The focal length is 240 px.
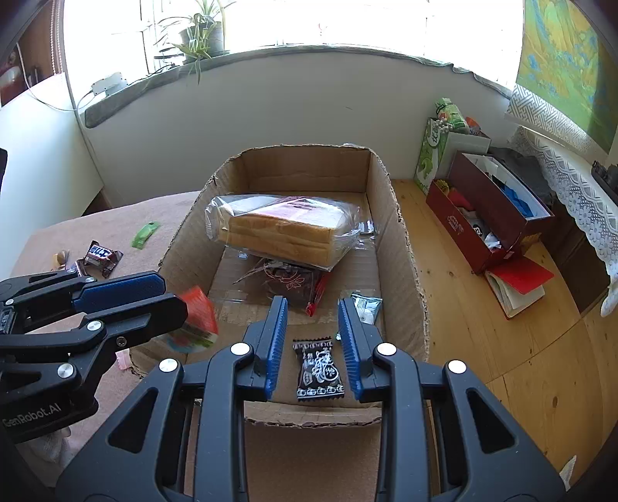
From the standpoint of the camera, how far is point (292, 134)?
25.11 inches

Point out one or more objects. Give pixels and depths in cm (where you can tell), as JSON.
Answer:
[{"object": "book", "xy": [517, 282]}, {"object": "red storage box", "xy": [490, 216], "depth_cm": 48.0}, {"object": "small green packet", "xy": [367, 305], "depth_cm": 17.6}, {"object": "black snack packet", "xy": [318, 371], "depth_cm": 14.4}, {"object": "open cardboard box", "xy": [401, 263], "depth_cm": 15.7}]

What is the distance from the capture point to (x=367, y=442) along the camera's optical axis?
114 mm

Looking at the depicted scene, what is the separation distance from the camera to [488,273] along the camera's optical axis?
0.48 meters

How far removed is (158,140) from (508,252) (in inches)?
40.66

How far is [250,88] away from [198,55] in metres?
0.20

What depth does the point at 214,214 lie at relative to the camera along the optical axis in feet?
0.56

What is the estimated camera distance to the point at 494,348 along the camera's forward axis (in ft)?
1.21

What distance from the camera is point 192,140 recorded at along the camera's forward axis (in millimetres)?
602

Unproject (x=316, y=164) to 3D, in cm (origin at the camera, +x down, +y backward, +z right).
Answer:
(-9.5, -27.5, 0.8)

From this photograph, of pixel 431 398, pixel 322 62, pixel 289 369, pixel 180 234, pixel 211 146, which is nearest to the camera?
pixel 431 398

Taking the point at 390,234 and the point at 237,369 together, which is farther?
the point at 390,234

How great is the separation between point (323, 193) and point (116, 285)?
0.25m

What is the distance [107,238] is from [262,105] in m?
0.51

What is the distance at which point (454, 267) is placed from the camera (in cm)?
52.3

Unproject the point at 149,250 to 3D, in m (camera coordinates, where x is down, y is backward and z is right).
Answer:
(0.008, -0.244, -0.197)

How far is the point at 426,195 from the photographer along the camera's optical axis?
0.71 metres
